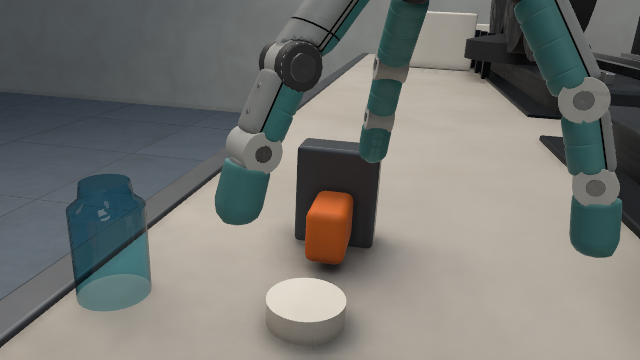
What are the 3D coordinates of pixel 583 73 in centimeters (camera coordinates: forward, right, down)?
(18.3, 9.8, -4.0)

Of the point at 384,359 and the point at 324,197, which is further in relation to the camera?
the point at 324,197

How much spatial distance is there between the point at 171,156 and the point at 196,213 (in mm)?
3273

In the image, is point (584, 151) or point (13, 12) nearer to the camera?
point (584, 151)

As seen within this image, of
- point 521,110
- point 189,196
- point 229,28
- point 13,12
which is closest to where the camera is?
point 189,196

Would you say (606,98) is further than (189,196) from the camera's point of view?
No

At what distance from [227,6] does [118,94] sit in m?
1.632

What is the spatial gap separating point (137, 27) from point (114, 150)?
6.873ft

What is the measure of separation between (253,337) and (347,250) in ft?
0.529

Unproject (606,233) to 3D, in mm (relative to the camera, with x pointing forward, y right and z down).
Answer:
(191, 111, 21)

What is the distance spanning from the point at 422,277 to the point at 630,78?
1.393 m

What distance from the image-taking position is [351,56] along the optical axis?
495.1 centimetres

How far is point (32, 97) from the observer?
5.566m

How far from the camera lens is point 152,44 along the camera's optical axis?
528.6cm

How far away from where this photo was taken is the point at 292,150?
0.827 meters

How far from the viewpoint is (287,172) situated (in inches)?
28.07

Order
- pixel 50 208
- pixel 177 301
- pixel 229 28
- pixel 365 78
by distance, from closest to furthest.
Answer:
1. pixel 177 301
2. pixel 365 78
3. pixel 50 208
4. pixel 229 28

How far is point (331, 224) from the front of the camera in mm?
424

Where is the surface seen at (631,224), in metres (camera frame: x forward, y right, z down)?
(0.573, 0.362, 0.052)

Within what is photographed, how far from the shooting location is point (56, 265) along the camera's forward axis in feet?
1.386

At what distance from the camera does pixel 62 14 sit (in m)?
5.365

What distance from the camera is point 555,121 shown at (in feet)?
3.918

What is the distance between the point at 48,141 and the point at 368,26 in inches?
119.29
